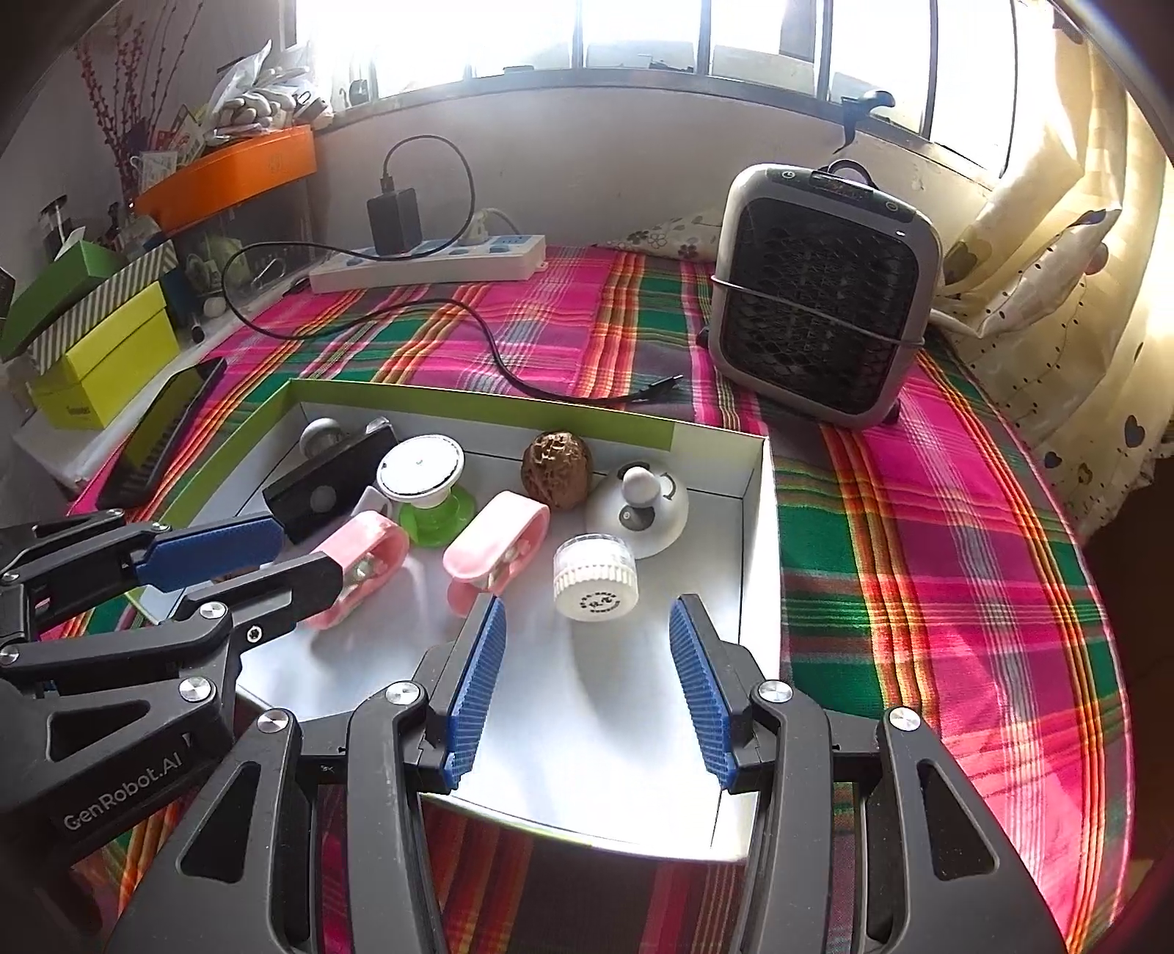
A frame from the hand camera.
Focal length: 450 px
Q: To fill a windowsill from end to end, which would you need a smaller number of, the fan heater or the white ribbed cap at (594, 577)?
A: the fan heater
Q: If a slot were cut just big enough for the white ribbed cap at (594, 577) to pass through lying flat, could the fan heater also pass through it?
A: no
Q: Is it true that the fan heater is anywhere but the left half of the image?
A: yes
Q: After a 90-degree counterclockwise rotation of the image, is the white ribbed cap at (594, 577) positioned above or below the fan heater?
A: below
